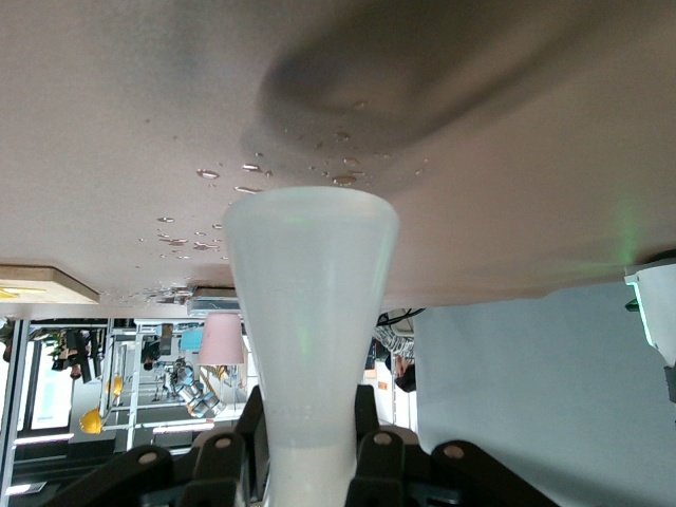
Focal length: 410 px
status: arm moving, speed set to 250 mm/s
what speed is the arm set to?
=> 250 mm/s
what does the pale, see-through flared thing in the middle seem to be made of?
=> it seems to be made of frosted plastic.
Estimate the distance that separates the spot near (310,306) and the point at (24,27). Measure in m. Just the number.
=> 0.108
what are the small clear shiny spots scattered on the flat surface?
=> droplets
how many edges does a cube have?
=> twelve edges
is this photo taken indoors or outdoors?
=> indoors
